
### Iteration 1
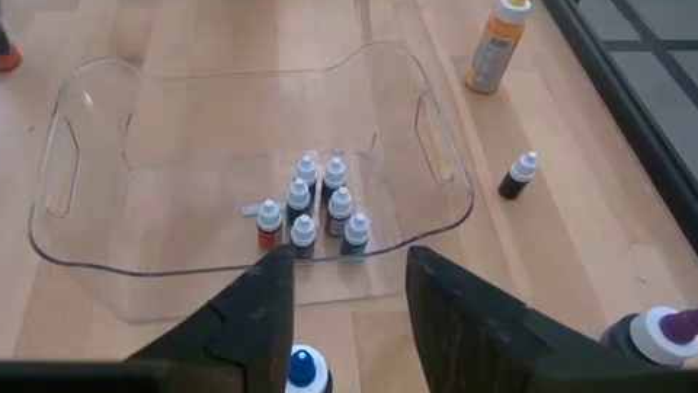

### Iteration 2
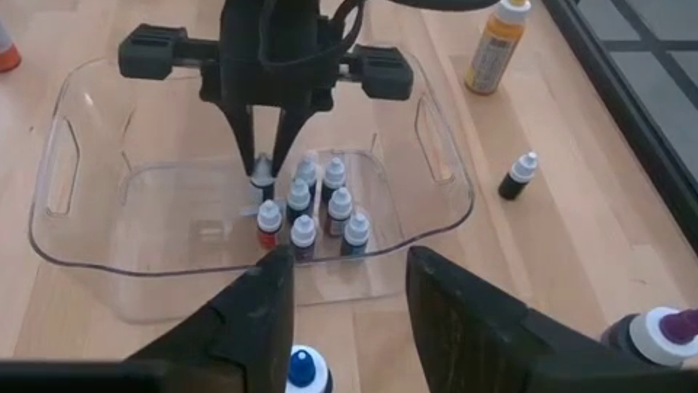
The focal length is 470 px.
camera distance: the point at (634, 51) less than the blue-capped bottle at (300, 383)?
no
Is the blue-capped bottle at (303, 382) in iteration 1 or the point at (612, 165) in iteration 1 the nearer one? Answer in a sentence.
The blue-capped bottle at (303, 382) in iteration 1 is nearer.
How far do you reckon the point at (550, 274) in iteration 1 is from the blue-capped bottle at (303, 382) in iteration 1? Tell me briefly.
Straight line: 24.3 cm.
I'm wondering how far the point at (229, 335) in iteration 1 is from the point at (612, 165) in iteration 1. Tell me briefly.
Estimated: 48.9 cm.
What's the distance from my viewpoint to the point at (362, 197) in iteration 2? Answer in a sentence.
That's 41.3 cm.
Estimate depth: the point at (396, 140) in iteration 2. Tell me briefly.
Looks like 46.0 cm.
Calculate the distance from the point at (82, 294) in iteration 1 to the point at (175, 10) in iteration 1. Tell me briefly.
37.0 cm or so.
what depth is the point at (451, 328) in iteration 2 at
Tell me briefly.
8.1 cm.
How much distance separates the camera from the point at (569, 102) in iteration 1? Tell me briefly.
Approximately 52.2 cm.
